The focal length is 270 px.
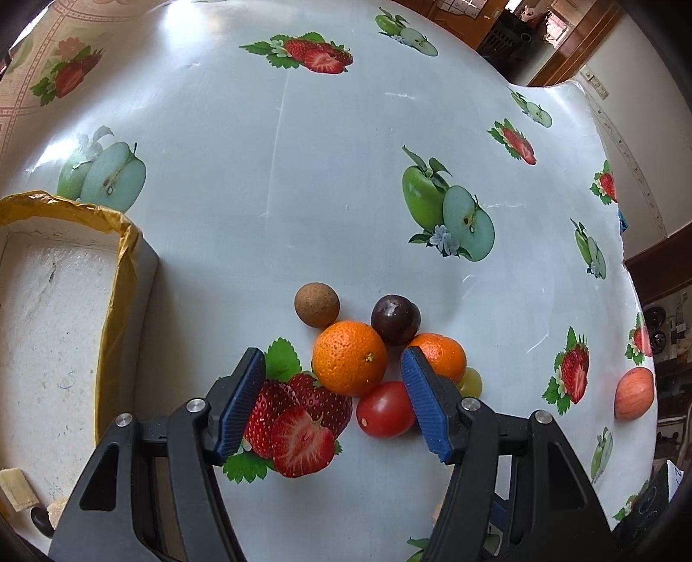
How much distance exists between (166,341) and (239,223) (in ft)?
0.245

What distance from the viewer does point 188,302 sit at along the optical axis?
12.5cm

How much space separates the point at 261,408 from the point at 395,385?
6.8 centimetres

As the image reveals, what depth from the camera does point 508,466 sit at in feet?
0.425

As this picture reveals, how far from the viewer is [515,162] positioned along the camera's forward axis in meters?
0.221

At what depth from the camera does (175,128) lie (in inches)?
5.07

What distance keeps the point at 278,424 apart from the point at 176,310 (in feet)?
0.261

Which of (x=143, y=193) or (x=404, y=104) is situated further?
(x=404, y=104)

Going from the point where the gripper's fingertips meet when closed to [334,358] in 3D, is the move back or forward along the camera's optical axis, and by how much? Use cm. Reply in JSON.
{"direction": "back", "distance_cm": 1.9}

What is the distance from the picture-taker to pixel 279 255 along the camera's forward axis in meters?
0.140

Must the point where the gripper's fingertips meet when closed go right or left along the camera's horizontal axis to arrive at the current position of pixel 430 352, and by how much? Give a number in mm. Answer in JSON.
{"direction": "right", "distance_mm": 48}

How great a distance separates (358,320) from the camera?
0.144 metres

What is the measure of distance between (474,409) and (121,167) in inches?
8.69

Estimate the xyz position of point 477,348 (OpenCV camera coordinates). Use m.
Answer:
(0.097, 0.043, 0.156)

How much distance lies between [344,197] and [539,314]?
186 millimetres

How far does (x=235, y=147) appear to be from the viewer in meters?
0.138

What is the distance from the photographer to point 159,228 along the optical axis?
0.414 ft

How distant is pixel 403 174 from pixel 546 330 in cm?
17.8

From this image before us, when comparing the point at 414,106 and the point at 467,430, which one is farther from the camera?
the point at 414,106

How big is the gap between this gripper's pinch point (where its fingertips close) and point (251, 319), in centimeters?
4.4

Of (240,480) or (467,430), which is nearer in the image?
(467,430)

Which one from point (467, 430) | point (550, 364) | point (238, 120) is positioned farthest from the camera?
point (550, 364)

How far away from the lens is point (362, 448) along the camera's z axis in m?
0.125

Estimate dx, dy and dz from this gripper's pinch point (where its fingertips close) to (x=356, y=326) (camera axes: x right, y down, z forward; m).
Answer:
(0.011, -0.016, -0.011)

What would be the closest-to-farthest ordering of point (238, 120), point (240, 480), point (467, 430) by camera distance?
point (467, 430) → point (240, 480) → point (238, 120)

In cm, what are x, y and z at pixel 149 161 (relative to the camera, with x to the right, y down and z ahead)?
(-11.5, -7.7, 12.5)

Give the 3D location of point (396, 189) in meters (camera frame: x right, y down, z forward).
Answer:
(0.041, -0.061, 0.162)
